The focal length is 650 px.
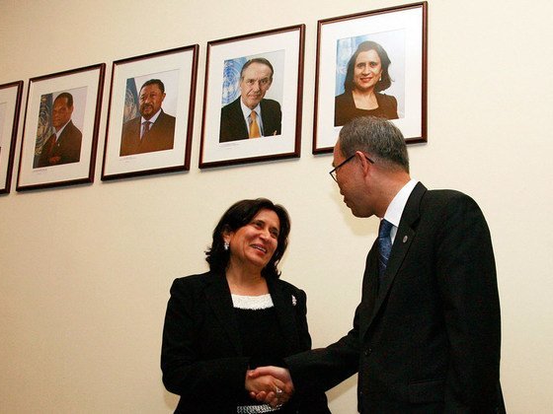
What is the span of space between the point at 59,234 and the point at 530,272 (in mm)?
2931

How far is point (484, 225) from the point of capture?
1965mm

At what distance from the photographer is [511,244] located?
3049 mm

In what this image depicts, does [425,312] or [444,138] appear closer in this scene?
[425,312]

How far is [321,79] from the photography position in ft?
12.1

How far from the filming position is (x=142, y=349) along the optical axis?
12.6 ft

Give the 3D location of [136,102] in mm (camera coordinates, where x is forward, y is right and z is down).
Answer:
(4270, -906, -683)

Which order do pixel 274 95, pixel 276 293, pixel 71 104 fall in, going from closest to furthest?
pixel 276 293
pixel 274 95
pixel 71 104

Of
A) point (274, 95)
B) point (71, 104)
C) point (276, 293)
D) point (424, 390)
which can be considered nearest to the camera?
point (424, 390)

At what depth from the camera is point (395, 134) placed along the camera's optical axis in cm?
236

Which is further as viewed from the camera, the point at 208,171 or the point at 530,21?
the point at 208,171

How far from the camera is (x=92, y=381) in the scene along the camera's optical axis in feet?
12.9

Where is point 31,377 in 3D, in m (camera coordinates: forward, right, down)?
(4.15, -1.53, 1.07)

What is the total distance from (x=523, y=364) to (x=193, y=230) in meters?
1.97

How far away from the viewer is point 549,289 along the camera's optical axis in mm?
2935

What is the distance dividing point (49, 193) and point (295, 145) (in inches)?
72.1

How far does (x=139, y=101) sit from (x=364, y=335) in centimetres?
265

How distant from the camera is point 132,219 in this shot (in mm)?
4085

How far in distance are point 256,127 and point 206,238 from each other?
708 mm

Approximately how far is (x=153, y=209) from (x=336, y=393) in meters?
1.59

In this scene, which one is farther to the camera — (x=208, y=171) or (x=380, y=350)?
(x=208, y=171)

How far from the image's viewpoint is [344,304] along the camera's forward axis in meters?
3.38

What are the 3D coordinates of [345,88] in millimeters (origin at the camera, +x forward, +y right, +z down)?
(3608, 383, -664)
